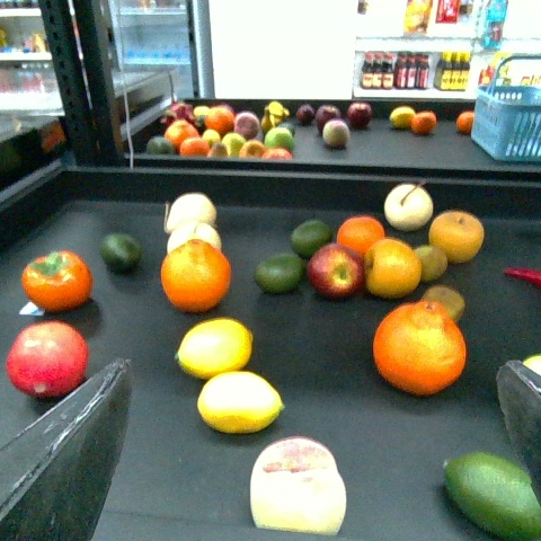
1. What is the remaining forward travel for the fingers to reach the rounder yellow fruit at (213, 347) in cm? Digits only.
32.7
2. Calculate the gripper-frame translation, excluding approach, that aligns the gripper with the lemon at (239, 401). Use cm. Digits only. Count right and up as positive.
[-4.5, -26.3]
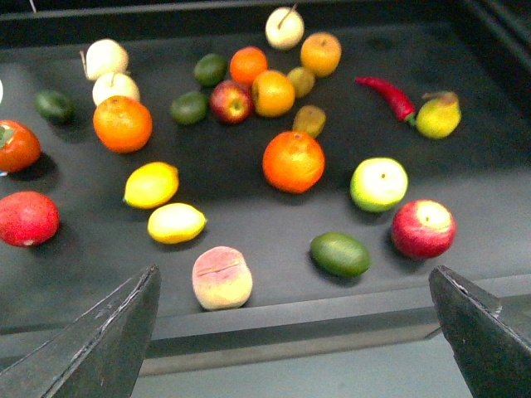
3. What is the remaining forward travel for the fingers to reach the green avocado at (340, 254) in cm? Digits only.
25.1
